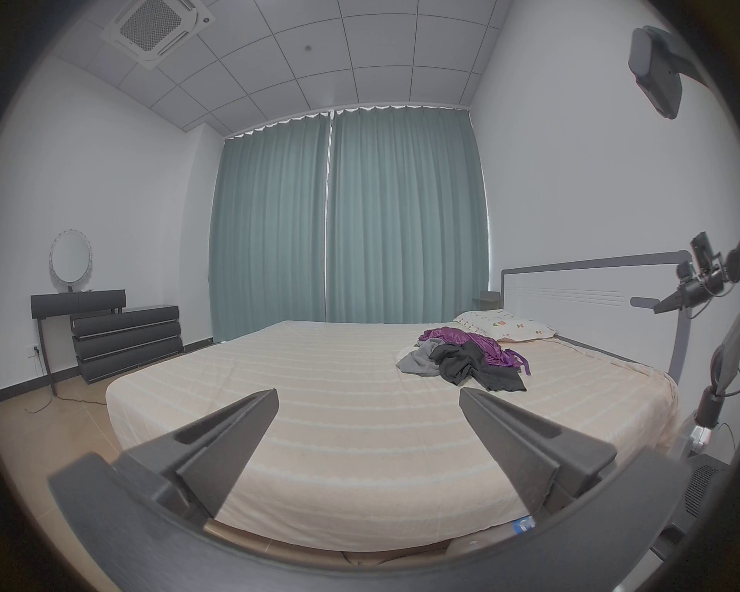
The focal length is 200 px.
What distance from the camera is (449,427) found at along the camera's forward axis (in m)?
0.40

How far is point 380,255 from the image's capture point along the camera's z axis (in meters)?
1.96

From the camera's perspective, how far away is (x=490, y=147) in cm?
151.6

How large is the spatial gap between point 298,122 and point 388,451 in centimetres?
311.9

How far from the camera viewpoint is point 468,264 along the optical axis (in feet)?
6.24

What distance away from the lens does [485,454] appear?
294mm

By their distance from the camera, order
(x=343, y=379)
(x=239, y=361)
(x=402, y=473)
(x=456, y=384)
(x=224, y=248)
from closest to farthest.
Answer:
(x=402, y=473) < (x=456, y=384) < (x=343, y=379) < (x=239, y=361) < (x=224, y=248)

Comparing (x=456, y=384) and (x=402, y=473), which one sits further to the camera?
(x=456, y=384)

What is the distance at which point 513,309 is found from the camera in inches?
54.52

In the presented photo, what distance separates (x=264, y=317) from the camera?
83.26 inches

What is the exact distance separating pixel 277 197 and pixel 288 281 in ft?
3.27

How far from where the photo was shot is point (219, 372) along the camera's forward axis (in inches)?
24.33

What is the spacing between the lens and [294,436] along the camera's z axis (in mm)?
367

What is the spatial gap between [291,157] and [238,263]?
55.85 inches

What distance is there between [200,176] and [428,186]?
2773 millimetres

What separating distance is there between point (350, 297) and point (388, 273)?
45.3 centimetres

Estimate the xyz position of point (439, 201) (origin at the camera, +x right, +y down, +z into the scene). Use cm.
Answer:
(72.4, -97.3, 187.2)

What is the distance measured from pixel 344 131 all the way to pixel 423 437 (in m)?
2.73

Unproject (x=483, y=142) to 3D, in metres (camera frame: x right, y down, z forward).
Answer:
(1.223, -1.650, 1.634)

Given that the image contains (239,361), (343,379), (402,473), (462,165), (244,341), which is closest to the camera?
(402,473)

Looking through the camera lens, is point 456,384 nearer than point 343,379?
Yes

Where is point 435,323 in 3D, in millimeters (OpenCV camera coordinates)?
(544, 230, 1587)
